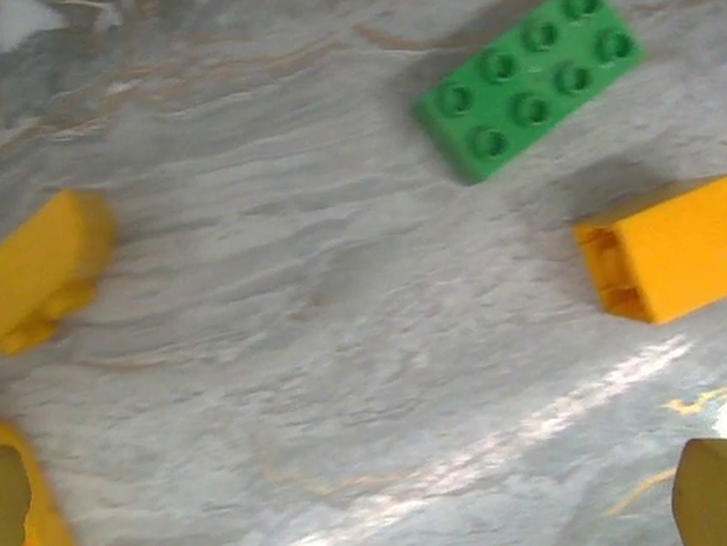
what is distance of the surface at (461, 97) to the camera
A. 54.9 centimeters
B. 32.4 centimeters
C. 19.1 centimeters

C.

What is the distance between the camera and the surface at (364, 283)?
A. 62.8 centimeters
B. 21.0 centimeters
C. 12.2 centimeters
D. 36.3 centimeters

B.

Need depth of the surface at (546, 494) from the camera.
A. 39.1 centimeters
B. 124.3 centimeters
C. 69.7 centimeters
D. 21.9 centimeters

D.

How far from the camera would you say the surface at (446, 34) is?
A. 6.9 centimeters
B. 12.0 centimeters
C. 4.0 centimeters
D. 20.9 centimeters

D.

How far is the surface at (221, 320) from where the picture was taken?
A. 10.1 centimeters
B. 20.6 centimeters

B.

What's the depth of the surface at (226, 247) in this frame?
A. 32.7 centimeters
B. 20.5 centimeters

B.

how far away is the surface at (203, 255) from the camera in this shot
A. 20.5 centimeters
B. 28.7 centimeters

A.

